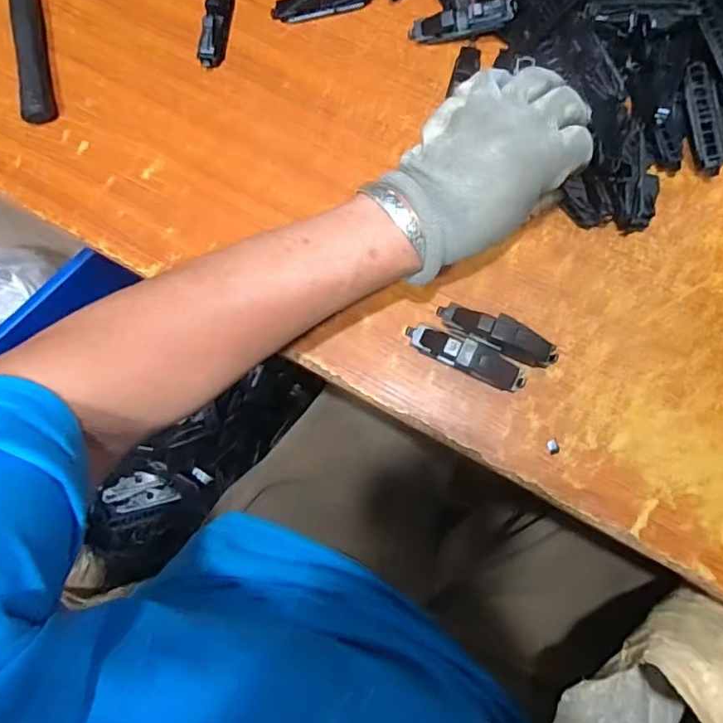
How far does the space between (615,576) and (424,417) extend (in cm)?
26.1

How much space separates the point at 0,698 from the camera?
18.8 centimetres

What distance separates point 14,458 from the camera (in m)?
0.231

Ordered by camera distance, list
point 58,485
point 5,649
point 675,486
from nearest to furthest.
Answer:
point 5,649, point 58,485, point 675,486

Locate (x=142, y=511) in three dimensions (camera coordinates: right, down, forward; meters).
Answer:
(-0.279, 0.188, 0.740)

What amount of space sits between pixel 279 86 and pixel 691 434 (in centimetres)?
39.0

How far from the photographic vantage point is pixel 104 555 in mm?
727

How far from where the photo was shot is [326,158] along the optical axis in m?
0.402

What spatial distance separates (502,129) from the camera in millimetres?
294

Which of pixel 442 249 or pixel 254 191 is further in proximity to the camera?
pixel 254 191

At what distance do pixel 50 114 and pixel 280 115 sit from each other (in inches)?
6.93

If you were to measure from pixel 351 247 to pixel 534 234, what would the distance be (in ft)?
0.493

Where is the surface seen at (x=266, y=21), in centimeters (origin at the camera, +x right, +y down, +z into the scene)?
(-7.7, -27.8, 42.5)

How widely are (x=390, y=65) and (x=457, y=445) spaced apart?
29.7cm

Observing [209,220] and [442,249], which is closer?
[442,249]

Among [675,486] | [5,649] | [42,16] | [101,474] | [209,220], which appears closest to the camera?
[5,649]

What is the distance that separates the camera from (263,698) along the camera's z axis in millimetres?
272

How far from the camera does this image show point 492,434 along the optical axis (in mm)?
357

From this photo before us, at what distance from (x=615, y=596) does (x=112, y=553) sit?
590 millimetres

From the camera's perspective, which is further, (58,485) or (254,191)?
(254,191)

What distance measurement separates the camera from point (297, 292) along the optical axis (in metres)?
0.299

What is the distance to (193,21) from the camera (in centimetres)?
43.2

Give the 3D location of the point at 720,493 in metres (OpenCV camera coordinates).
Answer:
(0.226, 0.082, 0.337)
